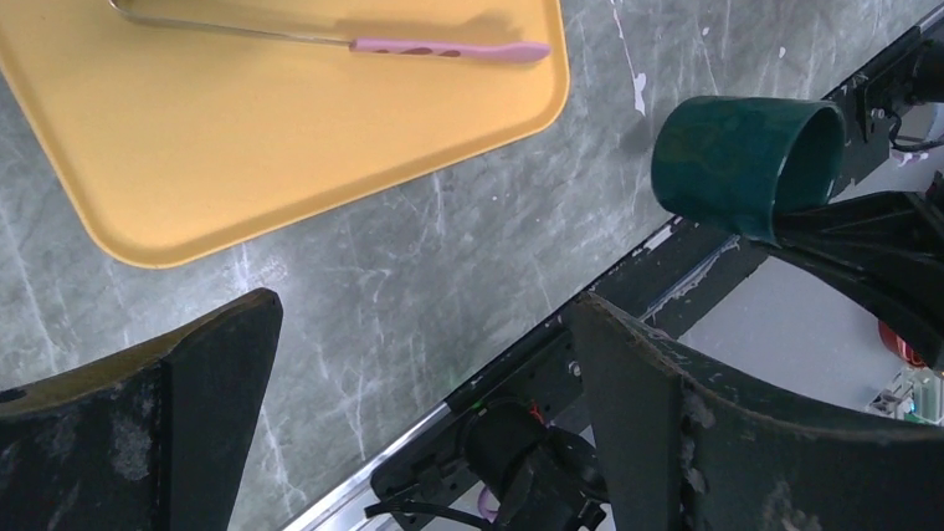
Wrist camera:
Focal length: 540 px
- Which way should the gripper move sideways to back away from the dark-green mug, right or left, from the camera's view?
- left
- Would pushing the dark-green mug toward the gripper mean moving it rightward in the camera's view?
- no
